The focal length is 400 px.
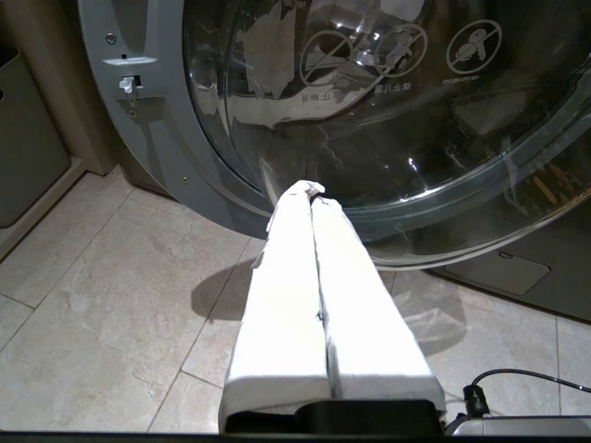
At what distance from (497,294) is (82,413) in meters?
0.88

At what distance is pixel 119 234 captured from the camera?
95.4cm

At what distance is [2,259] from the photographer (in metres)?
0.89

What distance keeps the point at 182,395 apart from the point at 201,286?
0.765 feet

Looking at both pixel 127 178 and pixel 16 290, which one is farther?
pixel 127 178

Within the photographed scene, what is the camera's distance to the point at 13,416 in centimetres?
68.8

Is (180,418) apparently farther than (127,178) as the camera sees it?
No

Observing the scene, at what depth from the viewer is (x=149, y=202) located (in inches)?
40.26

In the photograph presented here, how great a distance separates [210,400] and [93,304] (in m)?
0.33

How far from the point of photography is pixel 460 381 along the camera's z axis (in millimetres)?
781

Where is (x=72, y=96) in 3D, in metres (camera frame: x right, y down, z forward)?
(-0.490, -0.274, 0.848)

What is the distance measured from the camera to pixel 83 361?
758 mm

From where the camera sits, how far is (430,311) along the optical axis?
34.28 inches

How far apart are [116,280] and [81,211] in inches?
9.76

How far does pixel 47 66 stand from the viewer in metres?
0.78

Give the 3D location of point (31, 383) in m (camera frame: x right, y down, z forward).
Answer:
(-0.504, 0.309, 0.726)

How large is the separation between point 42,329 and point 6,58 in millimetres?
557

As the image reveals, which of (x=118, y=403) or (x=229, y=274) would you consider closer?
(x=118, y=403)

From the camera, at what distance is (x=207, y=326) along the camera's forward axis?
2.685ft

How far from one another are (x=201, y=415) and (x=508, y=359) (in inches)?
23.92

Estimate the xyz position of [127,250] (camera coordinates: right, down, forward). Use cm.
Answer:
(-40.0, 6.9, 92.7)
